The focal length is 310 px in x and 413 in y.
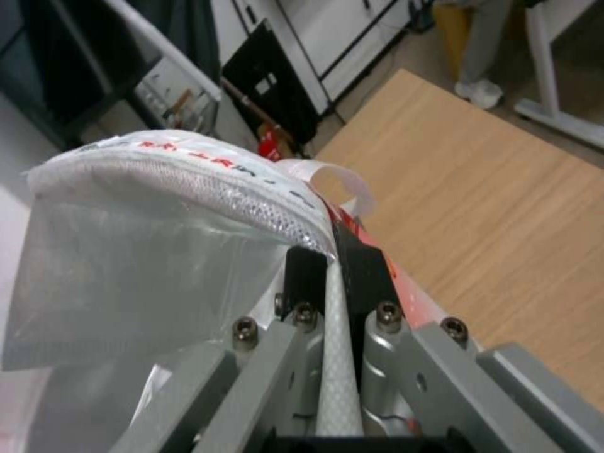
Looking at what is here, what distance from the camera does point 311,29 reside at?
257.9 centimetres

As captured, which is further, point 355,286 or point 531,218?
point 531,218

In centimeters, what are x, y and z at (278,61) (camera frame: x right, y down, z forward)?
(-19.5, -103.7, 250.1)

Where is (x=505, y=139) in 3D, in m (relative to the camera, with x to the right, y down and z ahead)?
(0.277, -0.092, 0.411)

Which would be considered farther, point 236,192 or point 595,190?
point 595,190

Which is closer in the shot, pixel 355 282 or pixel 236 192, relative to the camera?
pixel 355 282

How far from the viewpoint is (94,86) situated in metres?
0.899

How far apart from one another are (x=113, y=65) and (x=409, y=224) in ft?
3.388

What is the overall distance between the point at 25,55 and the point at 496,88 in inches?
72.16

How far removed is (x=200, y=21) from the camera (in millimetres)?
1097

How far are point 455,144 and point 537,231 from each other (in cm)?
17.9

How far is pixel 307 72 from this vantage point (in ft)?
8.867

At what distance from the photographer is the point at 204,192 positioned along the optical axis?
0.133 metres

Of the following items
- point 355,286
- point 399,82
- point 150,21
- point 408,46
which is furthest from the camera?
point 408,46

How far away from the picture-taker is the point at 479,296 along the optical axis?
0.326 m

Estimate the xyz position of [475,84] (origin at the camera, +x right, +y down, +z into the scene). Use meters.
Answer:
(0.895, -0.562, 1.560)

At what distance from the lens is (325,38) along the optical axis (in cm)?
262.8

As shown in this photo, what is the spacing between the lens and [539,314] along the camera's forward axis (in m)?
0.282

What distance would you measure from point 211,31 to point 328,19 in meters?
1.744

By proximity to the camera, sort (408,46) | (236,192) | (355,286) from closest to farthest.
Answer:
(355,286) → (236,192) → (408,46)

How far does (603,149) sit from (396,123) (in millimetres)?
990

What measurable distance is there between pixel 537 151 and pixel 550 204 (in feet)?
0.234

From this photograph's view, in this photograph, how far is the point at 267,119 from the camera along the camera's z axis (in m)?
2.686
